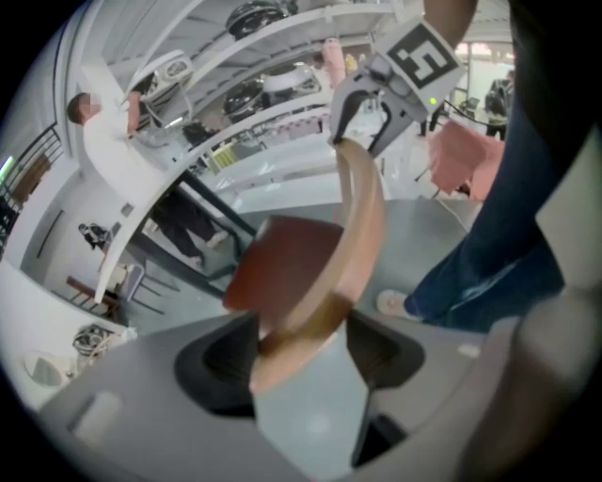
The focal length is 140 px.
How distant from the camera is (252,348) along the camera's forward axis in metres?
0.08

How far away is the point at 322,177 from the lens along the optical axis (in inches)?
62.23

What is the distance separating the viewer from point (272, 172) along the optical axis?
37.78 inches

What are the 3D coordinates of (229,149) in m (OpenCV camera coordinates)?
(-1.037, -1.329, 1.689)

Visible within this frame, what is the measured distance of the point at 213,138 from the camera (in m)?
0.76

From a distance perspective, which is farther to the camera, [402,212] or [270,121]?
[270,121]

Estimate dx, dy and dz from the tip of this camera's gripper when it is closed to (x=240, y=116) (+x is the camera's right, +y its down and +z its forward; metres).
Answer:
(-0.395, -0.851, 0.571)

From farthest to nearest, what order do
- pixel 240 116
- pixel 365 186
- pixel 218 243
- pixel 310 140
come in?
pixel 218 243
pixel 310 140
pixel 240 116
pixel 365 186

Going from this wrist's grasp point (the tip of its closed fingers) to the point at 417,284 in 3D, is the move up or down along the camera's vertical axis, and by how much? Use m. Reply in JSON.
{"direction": "down", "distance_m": 0.172}

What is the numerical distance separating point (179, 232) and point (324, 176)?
157.3 centimetres

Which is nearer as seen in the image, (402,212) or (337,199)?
(402,212)

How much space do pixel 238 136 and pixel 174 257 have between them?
5.65 metres

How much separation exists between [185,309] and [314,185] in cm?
176.4

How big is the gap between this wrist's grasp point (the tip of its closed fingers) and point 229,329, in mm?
68

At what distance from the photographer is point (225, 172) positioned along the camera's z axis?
56.12 inches

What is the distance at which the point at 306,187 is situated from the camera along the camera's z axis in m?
1.55

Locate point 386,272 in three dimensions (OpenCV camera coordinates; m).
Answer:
(0.459, 0.167, 0.689)

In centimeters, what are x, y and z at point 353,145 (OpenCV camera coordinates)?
(7.2, -13.4, 16.8)

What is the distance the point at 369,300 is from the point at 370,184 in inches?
27.45

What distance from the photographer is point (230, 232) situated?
41.67 inches

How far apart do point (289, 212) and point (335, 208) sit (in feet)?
1.28

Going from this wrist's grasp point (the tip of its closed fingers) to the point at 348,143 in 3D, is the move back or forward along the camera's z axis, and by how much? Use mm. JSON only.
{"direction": "forward", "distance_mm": 66}

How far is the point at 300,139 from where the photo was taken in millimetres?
1197

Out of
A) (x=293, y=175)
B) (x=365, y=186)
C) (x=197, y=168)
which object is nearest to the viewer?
(x=365, y=186)

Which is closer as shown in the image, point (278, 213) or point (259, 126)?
point (278, 213)

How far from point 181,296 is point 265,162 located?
4.836 feet

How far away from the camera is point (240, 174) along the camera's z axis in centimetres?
117.1
